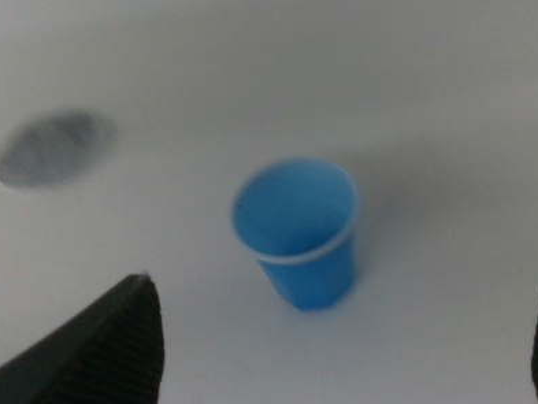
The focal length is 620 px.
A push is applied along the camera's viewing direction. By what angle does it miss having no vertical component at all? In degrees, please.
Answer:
47°
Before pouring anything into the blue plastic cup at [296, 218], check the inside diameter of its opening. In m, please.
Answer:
0.062 m
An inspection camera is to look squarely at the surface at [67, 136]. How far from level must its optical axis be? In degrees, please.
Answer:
89°
